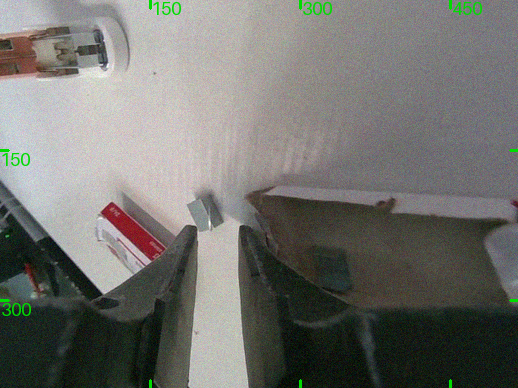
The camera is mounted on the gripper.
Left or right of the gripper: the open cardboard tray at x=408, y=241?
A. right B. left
A
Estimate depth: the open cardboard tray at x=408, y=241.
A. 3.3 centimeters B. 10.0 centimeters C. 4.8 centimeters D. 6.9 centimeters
B
